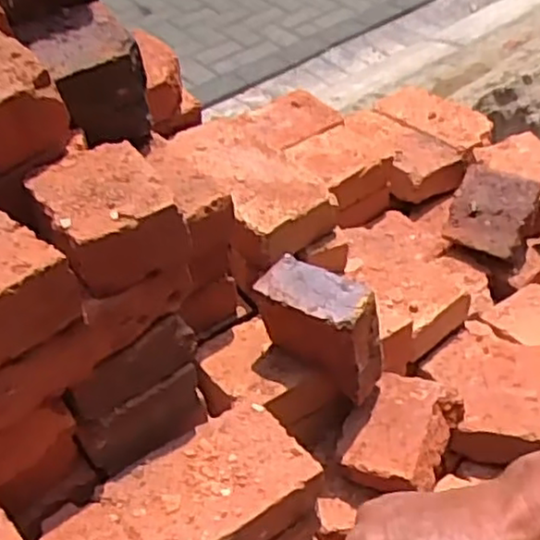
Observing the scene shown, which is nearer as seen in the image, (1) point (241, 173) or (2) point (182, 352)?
(2) point (182, 352)

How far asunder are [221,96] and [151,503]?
1.888 meters

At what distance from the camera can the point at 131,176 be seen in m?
0.467

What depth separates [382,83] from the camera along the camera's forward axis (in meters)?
2.306

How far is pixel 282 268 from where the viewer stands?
0.601 meters

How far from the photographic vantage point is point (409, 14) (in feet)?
8.676

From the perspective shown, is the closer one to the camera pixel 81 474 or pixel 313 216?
pixel 81 474

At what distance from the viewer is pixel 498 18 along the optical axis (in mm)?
2521

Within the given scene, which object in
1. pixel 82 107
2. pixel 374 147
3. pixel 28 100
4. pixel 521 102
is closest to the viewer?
pixel 28 100

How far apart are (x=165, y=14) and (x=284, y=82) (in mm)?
572

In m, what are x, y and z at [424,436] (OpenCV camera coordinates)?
(0.132, 0.142, 0.595)

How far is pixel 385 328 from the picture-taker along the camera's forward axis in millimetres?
664

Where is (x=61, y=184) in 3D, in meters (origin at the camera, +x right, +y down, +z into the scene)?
(-0.136, -0.056, 0.465)

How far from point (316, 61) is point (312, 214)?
1.869 metres

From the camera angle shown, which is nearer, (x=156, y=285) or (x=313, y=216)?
(x=156, y=285)

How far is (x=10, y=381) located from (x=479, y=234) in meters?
0.590

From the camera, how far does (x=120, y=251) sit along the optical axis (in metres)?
0.442

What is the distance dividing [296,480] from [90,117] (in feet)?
1.101

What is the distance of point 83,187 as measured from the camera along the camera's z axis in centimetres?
46.1

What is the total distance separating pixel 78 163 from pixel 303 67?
2.028 metres

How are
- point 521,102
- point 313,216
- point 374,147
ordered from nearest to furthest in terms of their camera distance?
point 313,216
point 374,147
point 521,102

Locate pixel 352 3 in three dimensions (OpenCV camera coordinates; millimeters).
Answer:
(309, -994, 2644)

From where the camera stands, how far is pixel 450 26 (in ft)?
8.412
